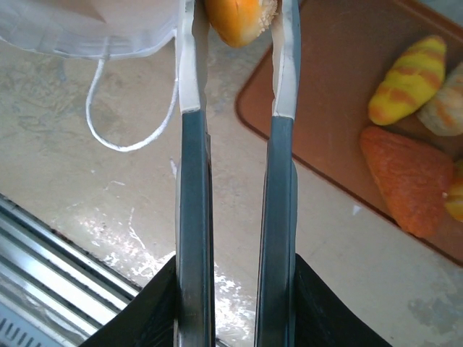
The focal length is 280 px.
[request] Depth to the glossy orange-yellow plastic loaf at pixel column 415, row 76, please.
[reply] Approximately 32.6 centimeters.
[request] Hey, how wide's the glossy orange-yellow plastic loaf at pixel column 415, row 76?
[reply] I'd put it at 5.9 centimeters.
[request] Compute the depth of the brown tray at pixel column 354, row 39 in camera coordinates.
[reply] It's roughly 37.8 centimeters from the lens.
